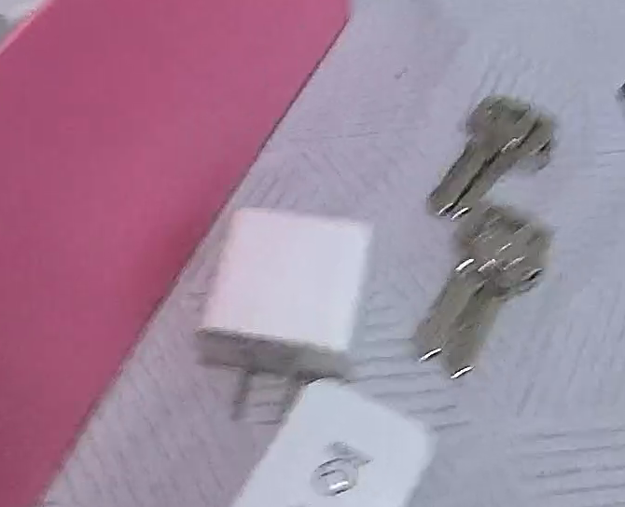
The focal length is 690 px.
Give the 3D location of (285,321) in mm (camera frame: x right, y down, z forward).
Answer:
(-7, 17, 180)

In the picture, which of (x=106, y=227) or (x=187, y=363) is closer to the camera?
(x=106, y=227)

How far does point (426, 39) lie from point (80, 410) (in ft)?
0.644

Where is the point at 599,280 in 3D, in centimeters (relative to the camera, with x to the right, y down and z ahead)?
(9.2, 0.5, 21.0)

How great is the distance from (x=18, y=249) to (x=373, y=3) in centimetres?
20.6

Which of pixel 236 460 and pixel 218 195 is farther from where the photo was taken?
pixel 218 195

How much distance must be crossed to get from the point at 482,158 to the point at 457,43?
2.54 inches

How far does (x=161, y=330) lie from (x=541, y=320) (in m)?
0.115

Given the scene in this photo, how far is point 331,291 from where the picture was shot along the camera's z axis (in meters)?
0.185

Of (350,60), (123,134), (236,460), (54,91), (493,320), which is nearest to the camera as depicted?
(54,91)

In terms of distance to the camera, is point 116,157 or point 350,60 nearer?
point 116,157

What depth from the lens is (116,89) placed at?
152 mm

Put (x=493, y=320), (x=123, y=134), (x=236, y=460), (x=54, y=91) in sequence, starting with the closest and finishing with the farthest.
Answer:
(x=54, y=91) → (x=123, y=134) → (x=236, y=460) → (x=493, y=320)

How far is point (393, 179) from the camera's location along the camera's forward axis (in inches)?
9.22

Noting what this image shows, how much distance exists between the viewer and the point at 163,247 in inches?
7.76

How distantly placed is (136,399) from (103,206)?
61mm

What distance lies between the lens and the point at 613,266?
213mm

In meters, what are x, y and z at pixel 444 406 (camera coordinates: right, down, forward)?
(0.037, 0.042, 0.189)

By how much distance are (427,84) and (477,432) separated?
0.136 meters

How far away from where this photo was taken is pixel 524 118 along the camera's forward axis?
0.247 m

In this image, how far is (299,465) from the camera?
180 millimetres

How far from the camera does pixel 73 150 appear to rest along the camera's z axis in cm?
14.3

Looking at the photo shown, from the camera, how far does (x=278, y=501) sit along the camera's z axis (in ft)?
0.573
